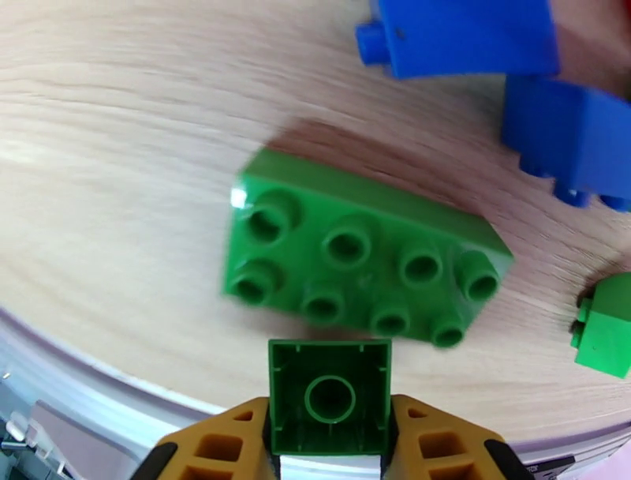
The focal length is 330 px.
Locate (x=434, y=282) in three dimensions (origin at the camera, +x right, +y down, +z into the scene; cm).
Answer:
(2.2, 0.7, 6.5)

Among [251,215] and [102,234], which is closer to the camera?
[251,215]

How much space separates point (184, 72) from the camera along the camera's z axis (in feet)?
0.214

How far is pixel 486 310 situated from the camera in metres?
0.100

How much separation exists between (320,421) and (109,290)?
0.286 ft

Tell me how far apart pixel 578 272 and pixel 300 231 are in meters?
0.099

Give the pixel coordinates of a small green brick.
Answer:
(329,383)

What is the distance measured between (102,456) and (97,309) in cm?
19.5

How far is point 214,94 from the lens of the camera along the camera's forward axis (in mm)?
68

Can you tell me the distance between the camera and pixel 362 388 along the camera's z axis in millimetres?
87

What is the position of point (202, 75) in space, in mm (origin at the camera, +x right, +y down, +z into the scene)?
(-29, -41, 66)

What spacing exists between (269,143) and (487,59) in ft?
0.170

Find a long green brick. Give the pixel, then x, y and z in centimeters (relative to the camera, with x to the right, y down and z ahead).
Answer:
(364, 272), at (0.8, 0.5, 6.9)

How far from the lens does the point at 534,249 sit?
8.7cm

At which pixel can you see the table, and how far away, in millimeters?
(119, 141), 74 millimeters

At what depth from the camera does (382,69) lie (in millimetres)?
65

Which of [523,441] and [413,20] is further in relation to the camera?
[523,441]

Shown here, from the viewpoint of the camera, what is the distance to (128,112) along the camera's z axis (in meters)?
0.070

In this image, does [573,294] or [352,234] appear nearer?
[352,234]

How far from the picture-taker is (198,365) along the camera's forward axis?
4.70 inches
